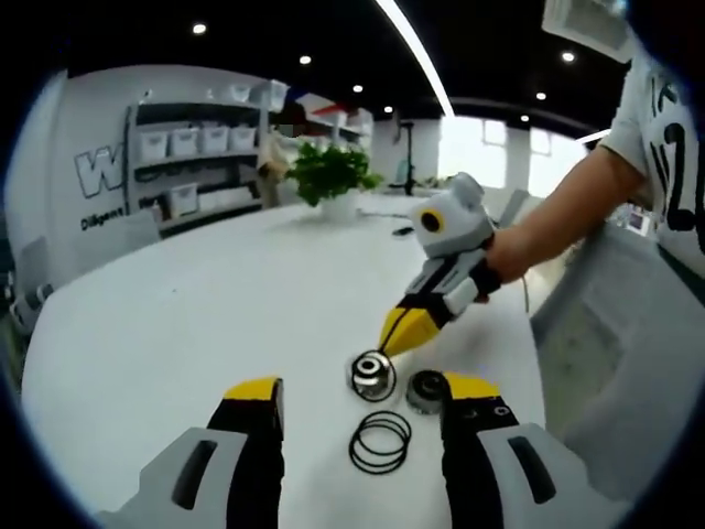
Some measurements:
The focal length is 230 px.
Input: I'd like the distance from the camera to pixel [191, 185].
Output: 70.2 inches
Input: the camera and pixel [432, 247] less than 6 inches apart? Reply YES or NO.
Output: NO
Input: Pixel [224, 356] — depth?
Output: 8.9 inches
